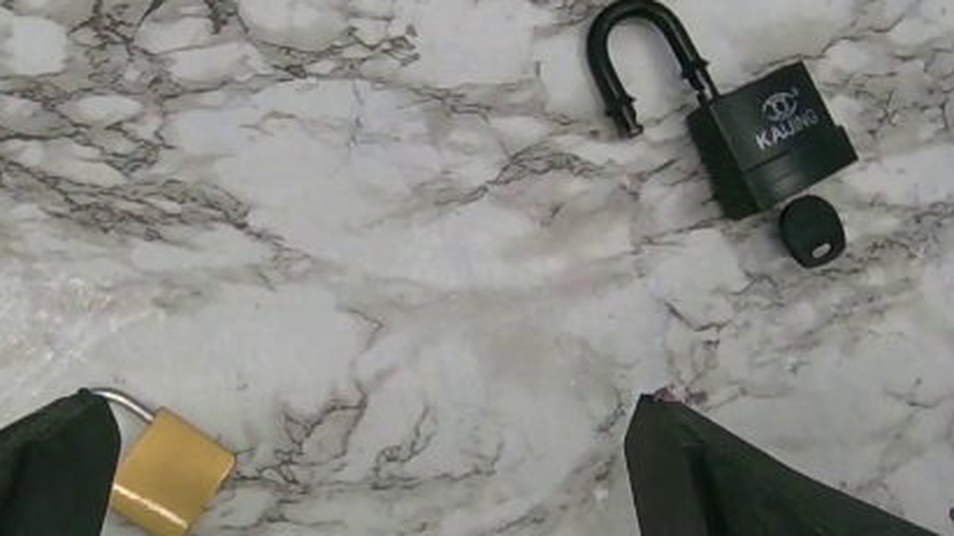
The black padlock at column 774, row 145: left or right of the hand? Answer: I'd say right.
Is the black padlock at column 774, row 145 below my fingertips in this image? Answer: No.
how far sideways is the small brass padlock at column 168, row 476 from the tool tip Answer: That's 7.4 cm to the left.
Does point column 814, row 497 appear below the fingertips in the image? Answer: Yes.
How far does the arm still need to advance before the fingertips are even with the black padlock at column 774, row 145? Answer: Roughly 19.4 cm.
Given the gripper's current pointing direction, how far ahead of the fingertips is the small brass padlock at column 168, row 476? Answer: Around 6.8 cm to go.
